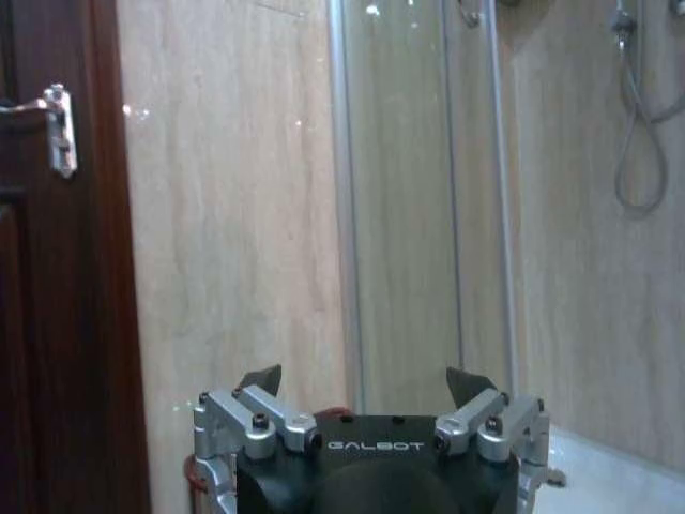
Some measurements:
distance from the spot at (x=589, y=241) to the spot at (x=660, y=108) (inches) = 13.3
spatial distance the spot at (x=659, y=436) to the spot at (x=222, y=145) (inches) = 53.8
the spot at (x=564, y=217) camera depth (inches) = 48.8
